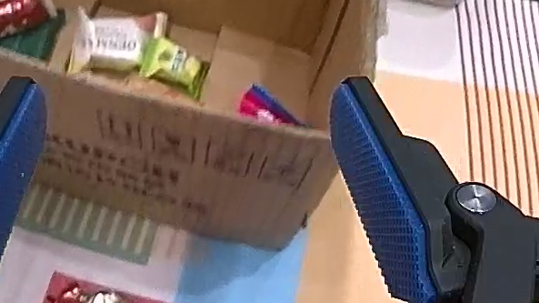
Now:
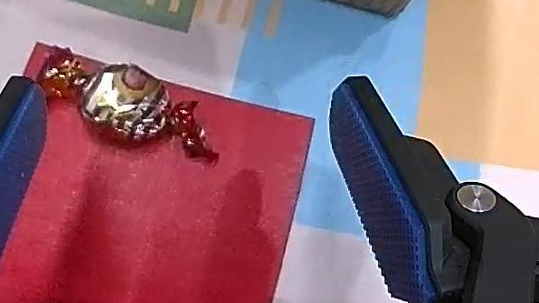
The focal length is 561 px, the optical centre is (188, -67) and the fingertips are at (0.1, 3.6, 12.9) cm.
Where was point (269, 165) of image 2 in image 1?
out of view
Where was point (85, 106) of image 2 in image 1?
out of view
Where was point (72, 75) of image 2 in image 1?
[79, 295]
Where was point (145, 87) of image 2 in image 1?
[122, 302]
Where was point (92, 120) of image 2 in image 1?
out of view
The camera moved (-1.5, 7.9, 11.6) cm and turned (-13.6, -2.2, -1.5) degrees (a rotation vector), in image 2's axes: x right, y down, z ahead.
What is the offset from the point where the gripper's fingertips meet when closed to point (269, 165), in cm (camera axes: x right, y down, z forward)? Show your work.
In image 1: out of view, so can't triangulate
Depth by eye ≈ 16.2 cm
Right of the camera ≈ 2.5 cm
Down from the camera ≈ 7.1 cm
From the fingertips = (right, down, depth) − fingertips = (2.5, 7.1, 16.2) − (0.1, 3.6, 12.9) = (2.4, 3.5, 3.3) cm
Between the fingers? no
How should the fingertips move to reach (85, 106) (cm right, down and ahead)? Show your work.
In image 1: out of view, so can't triangulate
Depth by eye ≈ 15.8 cm
Right of the camera ≈ -3.0 cm
Down from the camera ≈ 5.1 cm
From the fingertips = (right, down, depth) − fingertips = (-3.0, 5.1, 15.8) − (0.1, 3.6, 12.9) = (-3.1, 1.5, 2.9) cm
Between the fingers? no
